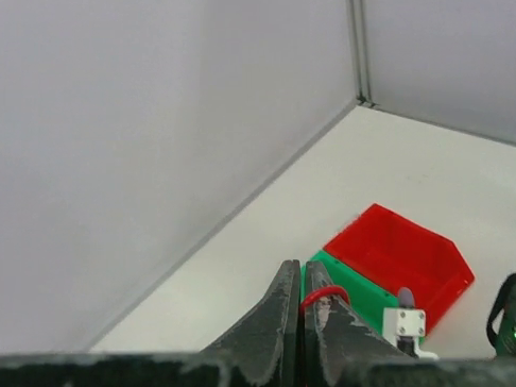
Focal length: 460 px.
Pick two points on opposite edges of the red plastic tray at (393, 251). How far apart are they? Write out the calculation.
Physical size ≈ 18.2 cm
Edges: (356, 219), (456, 300)
Size in the image = √((456 - 356)² + (300 - 219)²) = 129 px
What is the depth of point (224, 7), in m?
0.72
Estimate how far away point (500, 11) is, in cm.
80.8
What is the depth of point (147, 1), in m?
0.62
